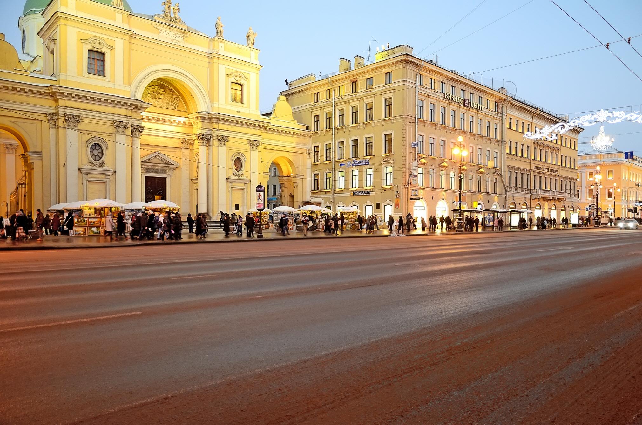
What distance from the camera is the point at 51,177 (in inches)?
1369

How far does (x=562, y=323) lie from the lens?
6266 mm

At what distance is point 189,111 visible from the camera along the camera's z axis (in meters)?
44.9

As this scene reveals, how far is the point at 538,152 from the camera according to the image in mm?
68250

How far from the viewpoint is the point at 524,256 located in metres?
15.8

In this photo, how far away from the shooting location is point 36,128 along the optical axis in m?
34.4

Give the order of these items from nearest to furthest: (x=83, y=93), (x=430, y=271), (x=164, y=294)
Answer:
1. (x=164, y=294)
2. (x=430, y=271)
3. (x=83, y=93)

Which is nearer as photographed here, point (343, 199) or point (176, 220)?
point (176, 220)

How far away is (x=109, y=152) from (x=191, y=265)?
28.5 m

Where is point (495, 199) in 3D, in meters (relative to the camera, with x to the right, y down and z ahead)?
(22.79, -1.74, 58.81)

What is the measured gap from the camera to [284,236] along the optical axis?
3191 cm

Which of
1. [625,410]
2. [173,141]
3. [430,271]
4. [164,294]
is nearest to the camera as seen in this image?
[625,410]

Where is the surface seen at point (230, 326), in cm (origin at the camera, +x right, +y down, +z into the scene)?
(-117, 146, 578)

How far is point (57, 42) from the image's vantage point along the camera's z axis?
3497 cm

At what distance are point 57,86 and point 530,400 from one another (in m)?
38.5

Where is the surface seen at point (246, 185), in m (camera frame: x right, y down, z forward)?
(-7.55, -2.72, 45.31)

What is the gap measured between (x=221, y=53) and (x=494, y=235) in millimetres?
30269

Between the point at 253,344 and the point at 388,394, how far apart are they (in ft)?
5.87

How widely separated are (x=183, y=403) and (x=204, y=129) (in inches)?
1630

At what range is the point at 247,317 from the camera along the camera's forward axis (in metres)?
6.24

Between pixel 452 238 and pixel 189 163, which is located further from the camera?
pixel 189 163

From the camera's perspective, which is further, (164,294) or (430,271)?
(430,271)

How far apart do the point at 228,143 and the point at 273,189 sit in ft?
84.0
